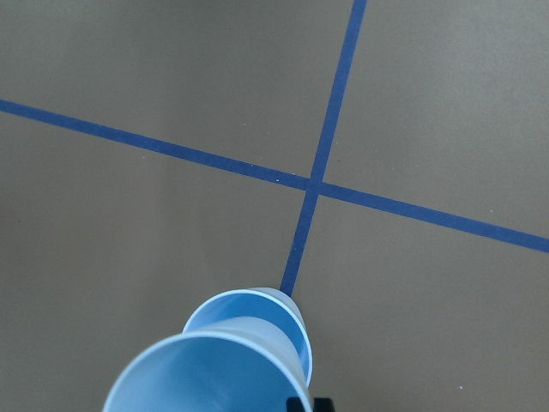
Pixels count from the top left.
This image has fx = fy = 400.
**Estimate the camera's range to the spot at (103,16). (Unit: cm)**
33.6cm

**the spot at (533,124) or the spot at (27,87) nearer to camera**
the spot at (533,124)

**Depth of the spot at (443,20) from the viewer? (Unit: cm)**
30.0cm

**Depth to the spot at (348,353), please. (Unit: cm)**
29.3cm

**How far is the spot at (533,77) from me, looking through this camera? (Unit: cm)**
28.9cm

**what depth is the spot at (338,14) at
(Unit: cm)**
31.0cm

